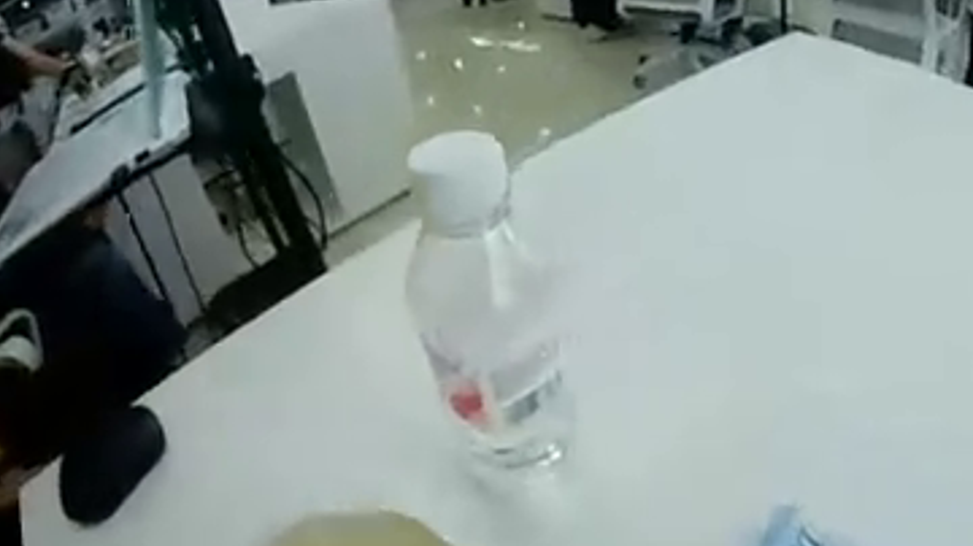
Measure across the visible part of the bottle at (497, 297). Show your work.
Real size ≈ 5.5 cm
Edge pixels: (416, 325), (552, 279)
Size in the image = √((552 - 416)² + (325 - 279)²) = 144 px
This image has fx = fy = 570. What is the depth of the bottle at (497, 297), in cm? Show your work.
Depth = focal length × real size / size in the image = 570 × 5.5 / 144 = 21.8 cm
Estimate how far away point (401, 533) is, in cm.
12.7
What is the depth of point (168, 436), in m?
0.360
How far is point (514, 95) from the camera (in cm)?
264.8
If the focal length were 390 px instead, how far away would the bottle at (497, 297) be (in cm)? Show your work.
Depth = focal length × real size / size in the image = 390 × 5.5 / 144 = 14.9 cm
